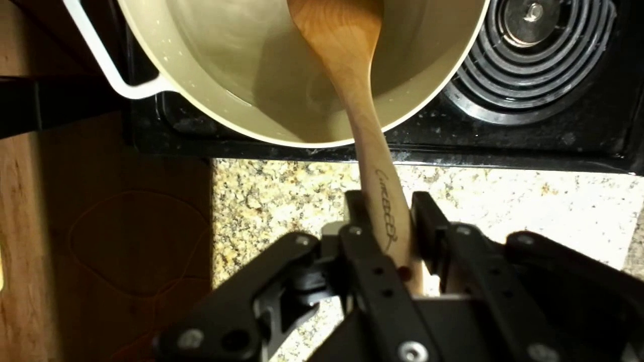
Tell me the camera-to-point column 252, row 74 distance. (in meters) 0.335 metres.
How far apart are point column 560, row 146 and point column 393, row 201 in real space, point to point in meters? 0.369 metres.
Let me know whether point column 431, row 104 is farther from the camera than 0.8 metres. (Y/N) N.
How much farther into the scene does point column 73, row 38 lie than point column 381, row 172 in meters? 0.910 metres.
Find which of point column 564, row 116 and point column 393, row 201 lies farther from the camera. Point column 564, row 116.
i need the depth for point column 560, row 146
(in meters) 0.428 metres.
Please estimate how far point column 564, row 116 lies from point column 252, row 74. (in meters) 0.348 metres.
